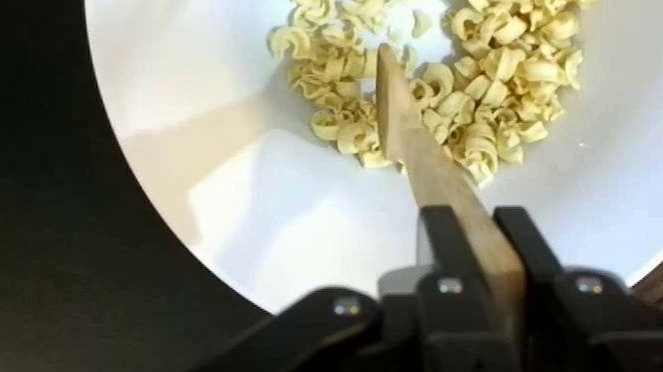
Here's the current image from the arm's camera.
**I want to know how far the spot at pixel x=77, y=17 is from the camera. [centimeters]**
44.9 cm.

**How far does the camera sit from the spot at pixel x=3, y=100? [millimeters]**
458 mm.

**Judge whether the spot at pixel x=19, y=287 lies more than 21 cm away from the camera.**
Yes.

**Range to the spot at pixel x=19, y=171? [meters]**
0.468 m.

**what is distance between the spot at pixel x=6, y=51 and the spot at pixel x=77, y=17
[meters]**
0.048 m.

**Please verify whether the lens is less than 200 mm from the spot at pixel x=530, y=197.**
No.

